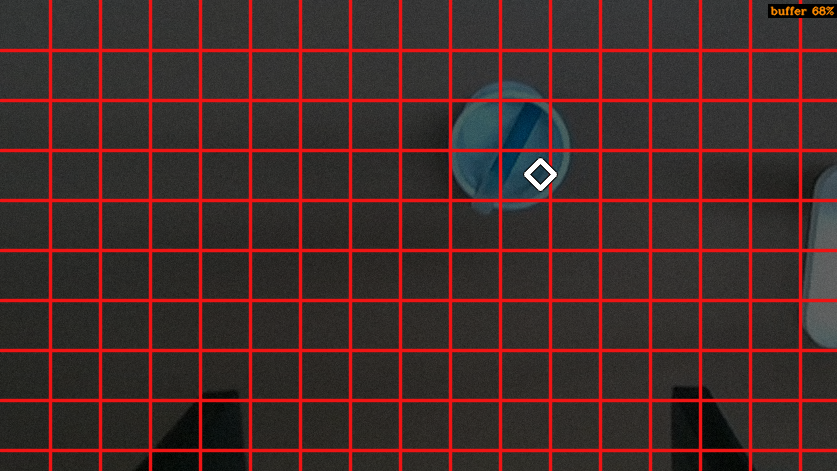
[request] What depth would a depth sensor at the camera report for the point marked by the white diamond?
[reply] around 59.4 cm
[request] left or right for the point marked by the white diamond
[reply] right
